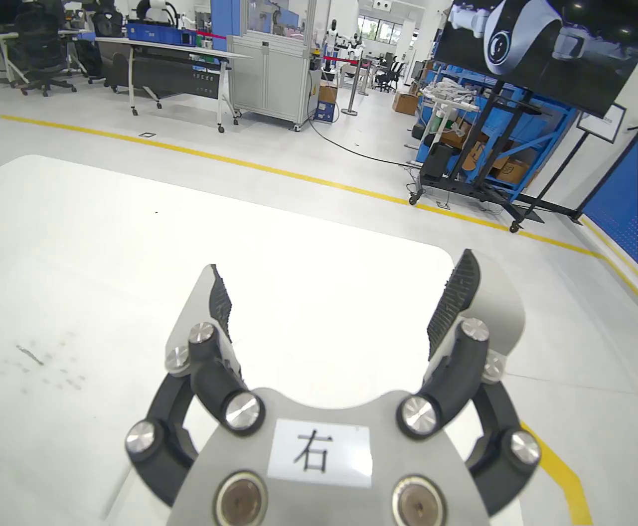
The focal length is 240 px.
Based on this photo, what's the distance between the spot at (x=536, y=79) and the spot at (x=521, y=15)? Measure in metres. Around 0.41m.
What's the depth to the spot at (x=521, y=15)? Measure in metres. Around 1.27m.
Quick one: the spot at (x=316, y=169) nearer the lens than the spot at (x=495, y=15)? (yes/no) No.
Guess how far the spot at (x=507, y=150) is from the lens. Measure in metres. Around 2.15m.
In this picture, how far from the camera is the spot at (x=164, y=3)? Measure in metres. Around 2.46m.
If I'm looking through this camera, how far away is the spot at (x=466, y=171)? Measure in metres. Around 2.35m.
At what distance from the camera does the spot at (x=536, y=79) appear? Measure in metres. Around 1.45m.
